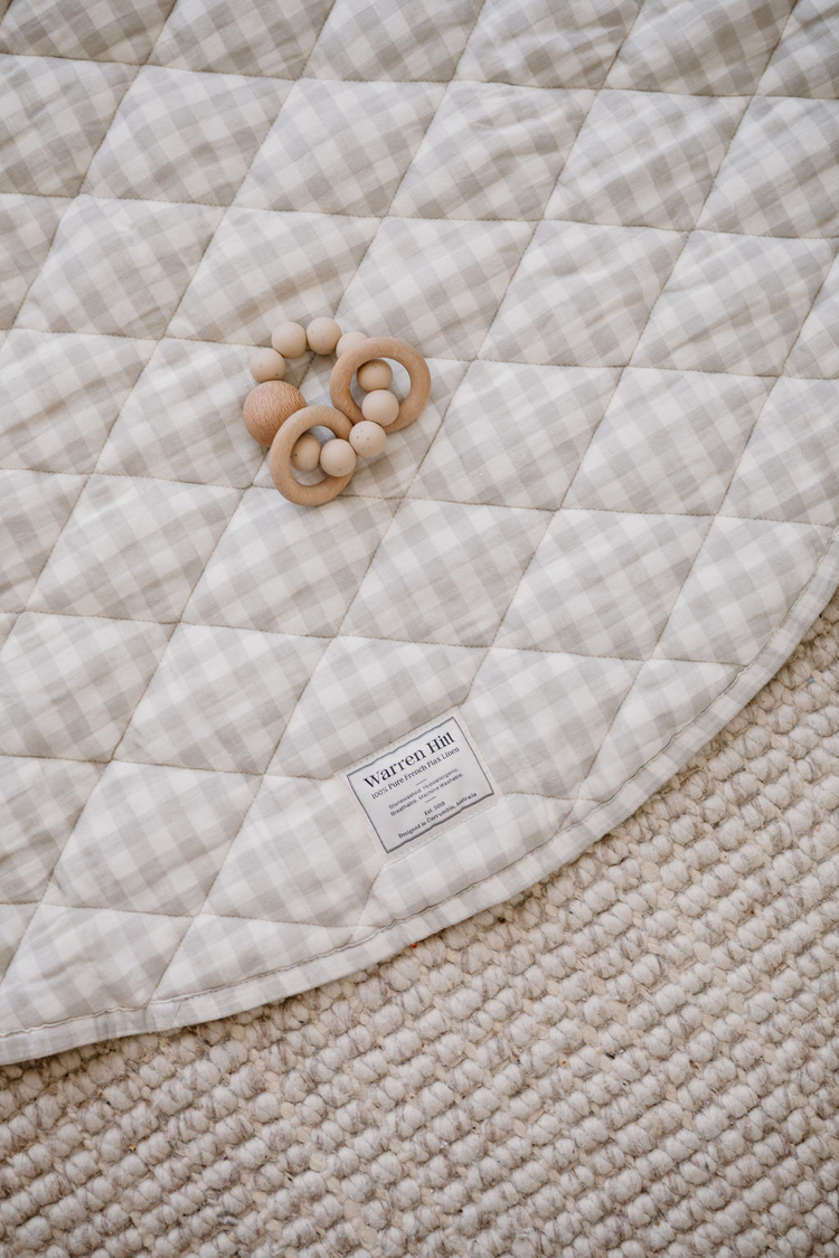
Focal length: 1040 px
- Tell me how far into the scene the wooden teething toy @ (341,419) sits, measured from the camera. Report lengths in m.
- approx. 0.47 m
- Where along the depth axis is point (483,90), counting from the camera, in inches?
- approx. 20 in
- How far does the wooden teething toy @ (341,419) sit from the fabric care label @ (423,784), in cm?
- approx. 17 cm
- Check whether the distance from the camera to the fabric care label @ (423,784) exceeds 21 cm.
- yes
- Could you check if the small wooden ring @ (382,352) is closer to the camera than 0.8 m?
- yes
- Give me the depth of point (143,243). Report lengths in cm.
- approx. 50 cm
